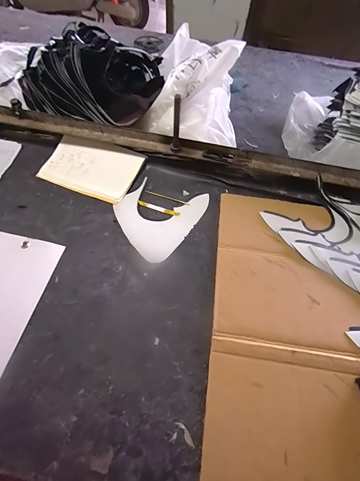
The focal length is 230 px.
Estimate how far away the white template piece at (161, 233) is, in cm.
48.3
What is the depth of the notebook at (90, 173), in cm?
53.3
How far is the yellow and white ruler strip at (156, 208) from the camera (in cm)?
48.7
